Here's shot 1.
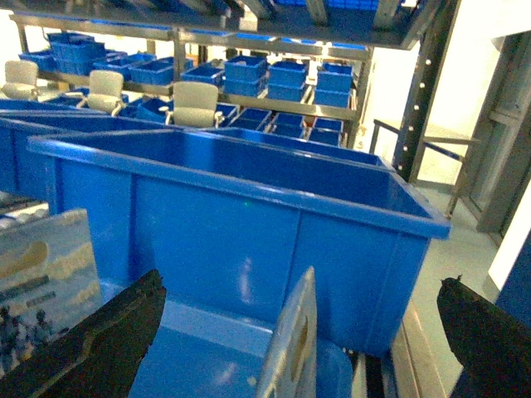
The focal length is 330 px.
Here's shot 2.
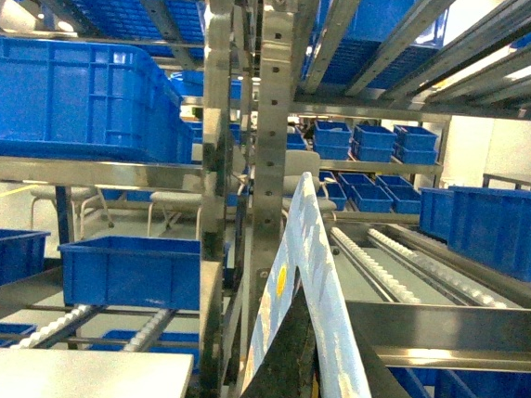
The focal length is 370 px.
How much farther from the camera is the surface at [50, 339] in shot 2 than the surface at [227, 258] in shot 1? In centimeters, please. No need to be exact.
52 centimetres
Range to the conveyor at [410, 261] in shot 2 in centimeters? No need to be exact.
98 centimetres
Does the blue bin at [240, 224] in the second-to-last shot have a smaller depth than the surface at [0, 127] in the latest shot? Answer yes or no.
yes
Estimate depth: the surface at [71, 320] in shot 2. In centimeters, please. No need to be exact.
101 centimetres
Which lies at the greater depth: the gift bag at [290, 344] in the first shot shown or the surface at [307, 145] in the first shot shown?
the surface at [307, 145] in the first shot shown
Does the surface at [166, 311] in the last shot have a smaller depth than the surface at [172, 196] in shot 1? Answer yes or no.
no
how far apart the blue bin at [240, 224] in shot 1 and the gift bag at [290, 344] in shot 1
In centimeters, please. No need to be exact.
19 centimetres
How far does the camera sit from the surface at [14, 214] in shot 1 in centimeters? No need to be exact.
73 centimetres
